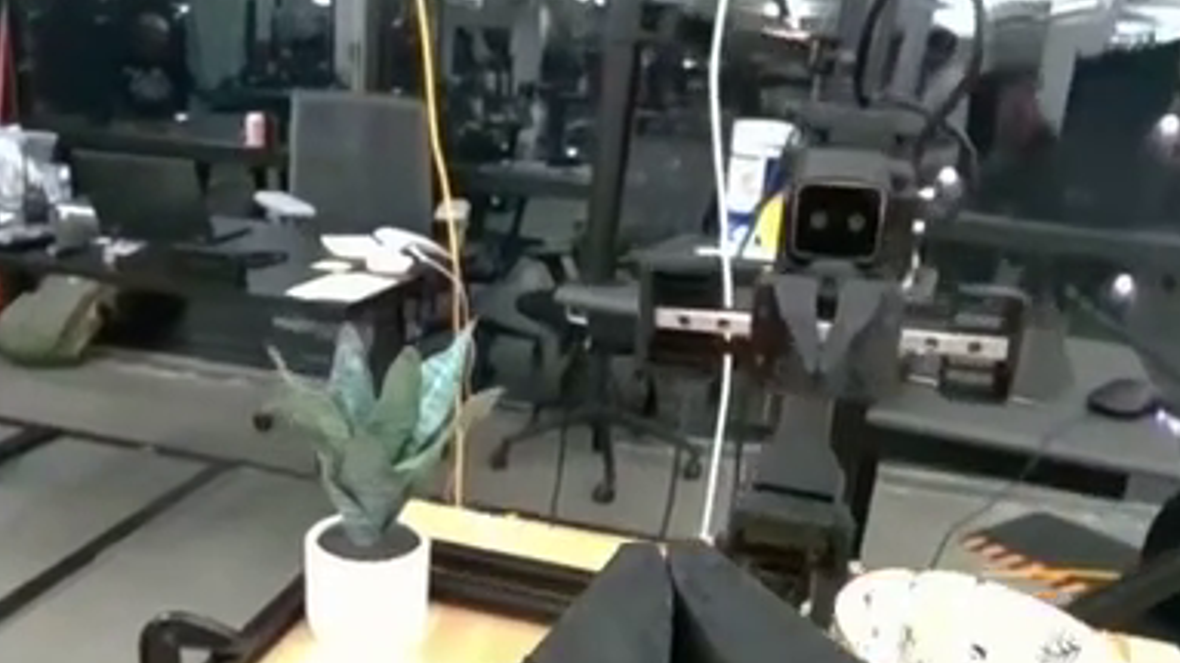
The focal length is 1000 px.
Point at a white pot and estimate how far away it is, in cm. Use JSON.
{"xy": [365, 593], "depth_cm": 77.5}
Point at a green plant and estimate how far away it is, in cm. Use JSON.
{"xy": [377, 433], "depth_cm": 76.8}
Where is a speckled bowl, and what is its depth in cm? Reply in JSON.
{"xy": [981, 649], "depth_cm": 44.0}
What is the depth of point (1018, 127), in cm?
357.1
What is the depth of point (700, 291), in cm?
52.0
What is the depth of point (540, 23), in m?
3.957
